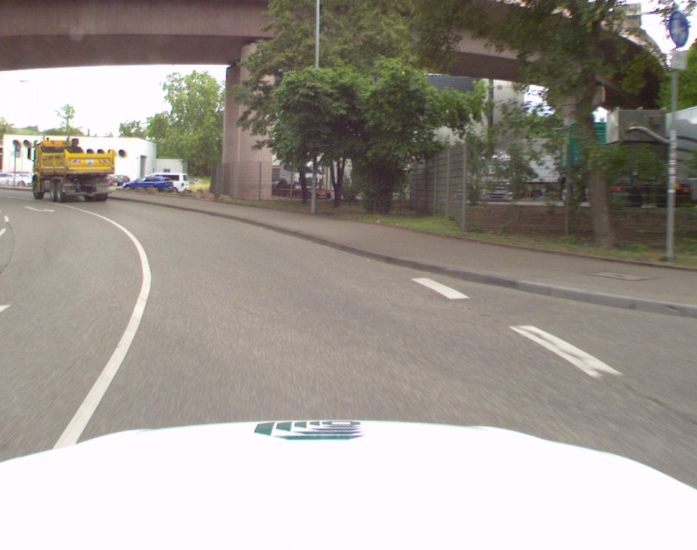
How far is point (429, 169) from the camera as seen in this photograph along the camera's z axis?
2347 centimetres

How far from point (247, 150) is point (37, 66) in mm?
15420

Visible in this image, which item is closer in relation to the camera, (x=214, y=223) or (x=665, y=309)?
(x=665, y=309)

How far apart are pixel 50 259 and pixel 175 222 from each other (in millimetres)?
9279

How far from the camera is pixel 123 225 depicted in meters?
19.9

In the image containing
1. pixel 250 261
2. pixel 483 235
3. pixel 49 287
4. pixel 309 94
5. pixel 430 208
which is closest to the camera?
pixel 49 287

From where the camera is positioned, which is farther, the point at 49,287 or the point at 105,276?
the point at 105,276

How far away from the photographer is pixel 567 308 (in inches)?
299

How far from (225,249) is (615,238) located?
820 centimetres

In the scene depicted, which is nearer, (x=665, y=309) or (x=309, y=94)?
(x=665, y=309)

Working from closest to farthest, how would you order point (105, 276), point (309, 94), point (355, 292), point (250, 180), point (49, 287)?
point (355, 292)
point (49, 287)
point (105, 276)
point (309, 94)
point (250, 180)

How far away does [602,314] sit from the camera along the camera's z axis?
23.9 ft

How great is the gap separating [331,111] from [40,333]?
14840mm

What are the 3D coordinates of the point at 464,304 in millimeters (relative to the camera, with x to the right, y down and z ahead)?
(1308, 300, 7842)

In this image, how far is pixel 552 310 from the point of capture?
7467mm

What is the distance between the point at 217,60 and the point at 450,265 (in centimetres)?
3416

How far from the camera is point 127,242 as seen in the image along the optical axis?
49.1 feet

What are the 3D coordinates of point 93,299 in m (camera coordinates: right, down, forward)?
(-3.35, 0.31, 8.36)

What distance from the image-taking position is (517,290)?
8.65 m

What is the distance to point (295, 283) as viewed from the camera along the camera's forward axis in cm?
941

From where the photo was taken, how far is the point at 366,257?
473 inches

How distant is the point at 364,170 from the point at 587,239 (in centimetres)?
983

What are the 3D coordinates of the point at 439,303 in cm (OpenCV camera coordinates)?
(103, 30, 787)
